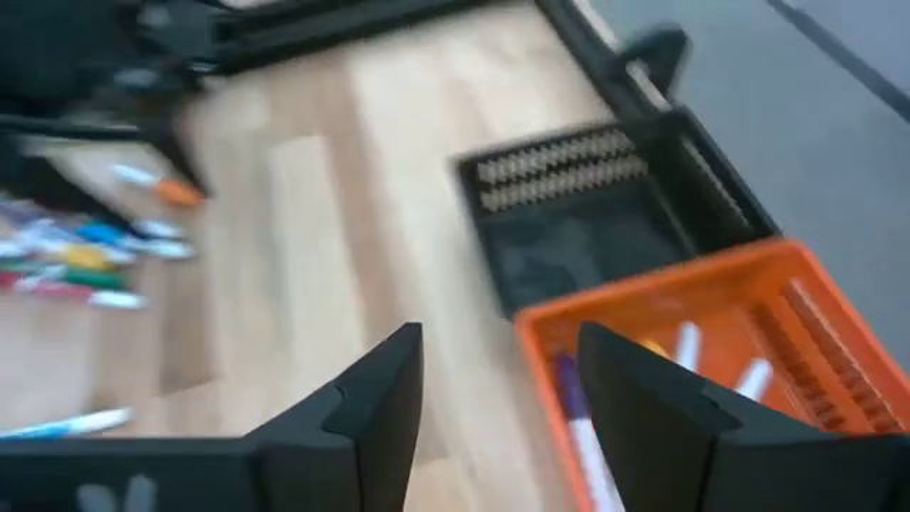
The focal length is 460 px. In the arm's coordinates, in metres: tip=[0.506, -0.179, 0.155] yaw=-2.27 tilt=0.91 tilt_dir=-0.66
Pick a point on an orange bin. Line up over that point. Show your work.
Orange bin: at (740, 307)
Spot straight below the gripper: (491, 450)
Offset right in the picture ≈ 0.148 m
Offset up in the picture ≈ 0.075 m
Picture right, in the arm's axes = (cos(yaw), sin(yaw)) = (cos(-2.27), sin(-2.27)) = (-0.644, -0.765)
Picture up, in the arm's axes = (-sin(yaw), cos(yaw)) = (0.765, -0.644)
Move = offset right · picture right + offset up · picture up = 0.148 · (-0.644, -0.765) + 0.075 · (0.765, -0.644) = (-0.038, -0.162) m
New position = tip + move = (0.506, -0.179) + (-0.038, -0.162) = (0.468, -0.341) m
Distance to move = √((-0.038)² + (-0.162)²) = 0.166 m
Lined up already (within 0.02 m)? 0.166 ≥ 0.02, so no
